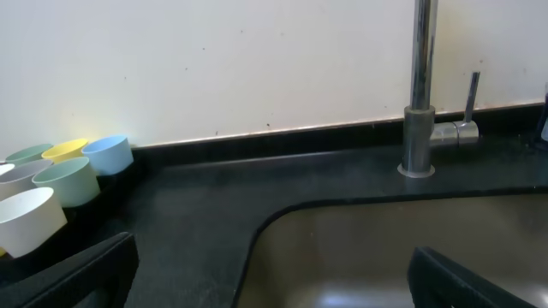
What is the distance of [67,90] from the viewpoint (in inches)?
20.79

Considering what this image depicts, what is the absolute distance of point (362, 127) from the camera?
467 mm

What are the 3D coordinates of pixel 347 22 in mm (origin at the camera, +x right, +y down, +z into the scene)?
(111, -200, 416)

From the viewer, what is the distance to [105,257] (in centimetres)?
8.1

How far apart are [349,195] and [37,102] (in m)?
0.619

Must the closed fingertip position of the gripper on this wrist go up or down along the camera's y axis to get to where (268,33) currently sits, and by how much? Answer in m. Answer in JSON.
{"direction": "up", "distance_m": 0.227}

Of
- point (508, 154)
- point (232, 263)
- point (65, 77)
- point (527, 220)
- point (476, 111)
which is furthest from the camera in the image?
point (65, 77)

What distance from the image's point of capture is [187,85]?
49.0 centimetres

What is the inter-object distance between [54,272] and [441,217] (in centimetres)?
39.9

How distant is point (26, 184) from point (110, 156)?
0.126 m

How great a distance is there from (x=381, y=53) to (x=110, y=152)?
473 mm

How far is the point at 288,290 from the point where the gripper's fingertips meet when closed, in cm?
32.4

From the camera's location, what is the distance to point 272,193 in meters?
0.408

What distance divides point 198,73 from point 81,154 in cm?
25.9

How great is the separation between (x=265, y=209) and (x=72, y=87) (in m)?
0.444

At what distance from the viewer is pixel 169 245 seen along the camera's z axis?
0.355m

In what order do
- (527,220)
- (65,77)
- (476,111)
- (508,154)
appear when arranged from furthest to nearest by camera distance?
(65,77) → (476,111) → (508,154) → (527,220)

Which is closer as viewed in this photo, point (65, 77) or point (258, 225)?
point (258, 225)

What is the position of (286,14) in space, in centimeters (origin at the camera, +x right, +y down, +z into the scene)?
(2.1, -21.4, 42.2)

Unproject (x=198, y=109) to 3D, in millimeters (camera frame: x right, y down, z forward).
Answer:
(-135, -85, 509)

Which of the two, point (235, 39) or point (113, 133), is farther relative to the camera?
point (113, 133)

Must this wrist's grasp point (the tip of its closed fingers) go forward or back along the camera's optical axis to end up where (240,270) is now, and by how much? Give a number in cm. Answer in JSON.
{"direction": "forward", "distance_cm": 19.5}

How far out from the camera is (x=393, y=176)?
15.45 inches

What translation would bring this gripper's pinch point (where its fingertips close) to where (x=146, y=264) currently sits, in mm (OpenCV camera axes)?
(-147, 91, 227)

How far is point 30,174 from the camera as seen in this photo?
47.1cm

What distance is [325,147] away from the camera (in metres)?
0.491

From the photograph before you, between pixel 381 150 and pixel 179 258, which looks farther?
pixel 381 150
